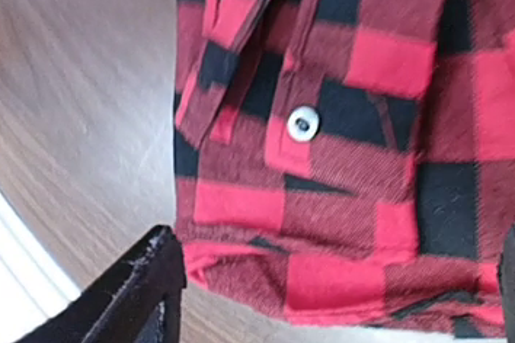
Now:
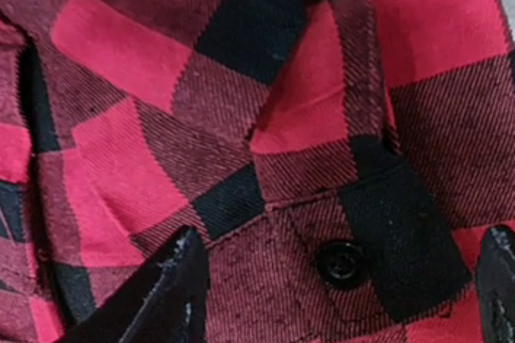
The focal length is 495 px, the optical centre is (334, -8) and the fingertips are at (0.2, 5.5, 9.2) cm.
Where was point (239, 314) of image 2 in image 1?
out of view
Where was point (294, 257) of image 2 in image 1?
out of view
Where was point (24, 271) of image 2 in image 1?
[394, 180]
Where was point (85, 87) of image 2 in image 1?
out of view
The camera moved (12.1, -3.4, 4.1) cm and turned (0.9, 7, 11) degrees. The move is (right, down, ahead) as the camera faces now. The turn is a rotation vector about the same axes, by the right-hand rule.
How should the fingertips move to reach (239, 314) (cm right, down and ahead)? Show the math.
Same point in image 1: out of view, so can't triangulate
Depth by eye ≈ 10.7 cm
Right of the camera ≈ -2.5 cm
Down from the camera ≈ 8.3 cm
Offset = (right, down, depth) - fingertips = (-2.5, 8.3, 10.7) - (0.2, 5.5, 9.2) = (-2.7, 2.8, 1.5) cm
Would closing now pinch that exact spot? no
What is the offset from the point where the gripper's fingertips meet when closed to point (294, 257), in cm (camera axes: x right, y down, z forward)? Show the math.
Same point in image 1: out of view, so can't triangulate
Depth by eye ≈ 10.6 cm
Right of the camera ≈ -1.0 cm
Down from the camera ≈ 6.3 cm
Offset = (right, down, depth) - fingertips = (-1.0, 6.3, 10.6) - (0.2, 5.5, 9.2) = (-1.2, 0.8, 1.4) cm
Would closing now pinch that exact spot? maybe
